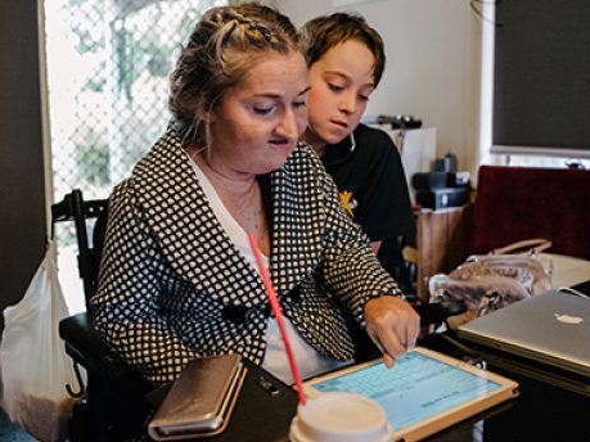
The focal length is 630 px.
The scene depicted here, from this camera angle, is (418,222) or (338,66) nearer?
(338,66)

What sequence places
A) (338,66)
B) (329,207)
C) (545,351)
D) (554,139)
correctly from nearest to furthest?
(545,351)
(329,207)
(338,66)
(554,139)

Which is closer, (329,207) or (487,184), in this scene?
(329,207)

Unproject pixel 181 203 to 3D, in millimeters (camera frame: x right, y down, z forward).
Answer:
(-174, -27, 963)

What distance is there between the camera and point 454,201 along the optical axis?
259 cm

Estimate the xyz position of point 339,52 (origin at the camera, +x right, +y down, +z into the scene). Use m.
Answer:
(0.09, -0.35, 1.29)

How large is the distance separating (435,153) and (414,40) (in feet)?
1.73

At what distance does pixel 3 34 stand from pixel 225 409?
7.12 feet

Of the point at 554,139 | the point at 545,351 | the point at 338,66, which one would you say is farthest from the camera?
the point at 554,139

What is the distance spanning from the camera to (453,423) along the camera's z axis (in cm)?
71

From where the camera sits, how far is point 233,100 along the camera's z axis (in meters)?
0.97

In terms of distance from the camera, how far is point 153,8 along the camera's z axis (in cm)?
286

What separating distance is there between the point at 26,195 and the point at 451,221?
67.2 inches

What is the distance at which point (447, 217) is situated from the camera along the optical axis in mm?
2589

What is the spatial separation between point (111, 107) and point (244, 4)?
6.36 ft

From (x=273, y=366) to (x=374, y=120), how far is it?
2033 mm

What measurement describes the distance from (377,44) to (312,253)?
54 cm

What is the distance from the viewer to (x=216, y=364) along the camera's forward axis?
2.29ft

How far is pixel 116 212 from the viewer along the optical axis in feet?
3.23

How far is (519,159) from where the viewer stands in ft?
8.78

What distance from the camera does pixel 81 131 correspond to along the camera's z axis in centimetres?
272

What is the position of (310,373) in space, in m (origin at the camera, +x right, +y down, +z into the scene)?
(0.03, 0.25, 1.03)

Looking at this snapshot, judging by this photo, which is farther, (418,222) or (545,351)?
(418,222)
